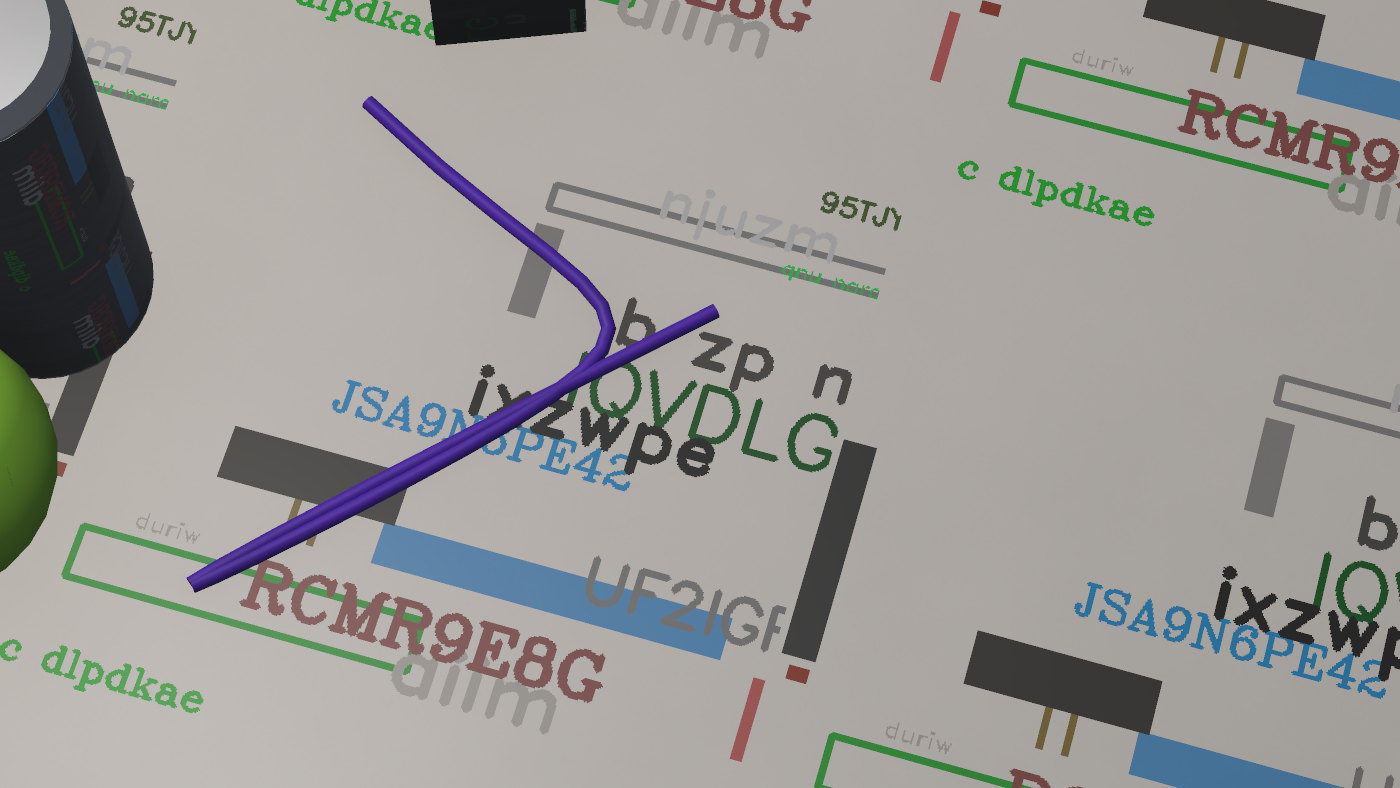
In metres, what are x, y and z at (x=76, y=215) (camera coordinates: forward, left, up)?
(0.760, 0.143, 0.041)

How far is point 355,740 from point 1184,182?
25.6 centimetres

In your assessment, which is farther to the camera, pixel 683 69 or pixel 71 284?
pixel 683 69

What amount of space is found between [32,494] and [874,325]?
0.702ft

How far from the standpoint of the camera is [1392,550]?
0.817m

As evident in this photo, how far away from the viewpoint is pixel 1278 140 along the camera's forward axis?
2.821 ft

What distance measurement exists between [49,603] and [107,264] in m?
0.085

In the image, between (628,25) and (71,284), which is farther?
(628,25)

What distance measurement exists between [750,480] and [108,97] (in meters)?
0.197

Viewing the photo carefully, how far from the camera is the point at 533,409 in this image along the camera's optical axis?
825mm

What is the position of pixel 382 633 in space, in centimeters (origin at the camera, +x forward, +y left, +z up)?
(80.6, 7.7, -5.8)

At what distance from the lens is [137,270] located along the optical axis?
32.09 inches

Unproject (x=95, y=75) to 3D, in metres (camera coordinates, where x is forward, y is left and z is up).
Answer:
(0.863, 0.158, 0.083)

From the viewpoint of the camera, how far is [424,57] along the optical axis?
86.6cm

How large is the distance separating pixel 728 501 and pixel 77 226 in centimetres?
17.3

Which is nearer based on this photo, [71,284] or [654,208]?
[71,284]

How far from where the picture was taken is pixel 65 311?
2.606 ft

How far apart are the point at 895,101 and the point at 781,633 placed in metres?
0.149

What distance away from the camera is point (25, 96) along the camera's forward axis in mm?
711

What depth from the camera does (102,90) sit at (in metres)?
0.861

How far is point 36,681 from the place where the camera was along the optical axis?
800mm
